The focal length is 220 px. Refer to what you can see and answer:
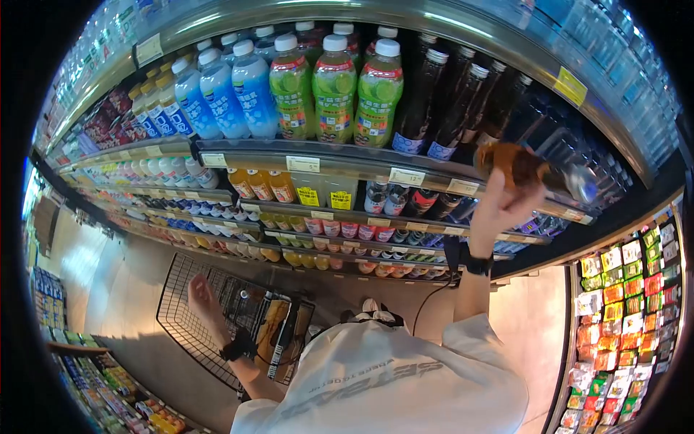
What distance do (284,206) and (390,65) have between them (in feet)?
1.600

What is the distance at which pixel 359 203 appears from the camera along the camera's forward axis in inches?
25.94

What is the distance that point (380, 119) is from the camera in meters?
0.315

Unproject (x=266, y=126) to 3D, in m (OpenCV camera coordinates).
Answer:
(-0.171, -0.171, 0.344)

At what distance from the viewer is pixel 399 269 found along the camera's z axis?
1.233 meters

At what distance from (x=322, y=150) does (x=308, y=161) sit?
0.034m

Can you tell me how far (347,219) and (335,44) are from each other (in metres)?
0.481

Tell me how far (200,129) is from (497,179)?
50.6cm

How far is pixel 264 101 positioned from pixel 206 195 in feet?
1.484

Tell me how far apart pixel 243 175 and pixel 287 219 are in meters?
0.292

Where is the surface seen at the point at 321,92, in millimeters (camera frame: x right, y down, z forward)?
(-57, -180, 267)

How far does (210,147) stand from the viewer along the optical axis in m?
0.372

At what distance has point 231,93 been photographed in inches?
10.88

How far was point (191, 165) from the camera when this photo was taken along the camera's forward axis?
0.445m

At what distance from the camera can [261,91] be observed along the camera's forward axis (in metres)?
0.282

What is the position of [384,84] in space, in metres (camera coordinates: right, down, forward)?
(0.029, -0.184, 0.254)

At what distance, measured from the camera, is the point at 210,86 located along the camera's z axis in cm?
24.0

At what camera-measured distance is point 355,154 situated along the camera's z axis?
15.42 inches
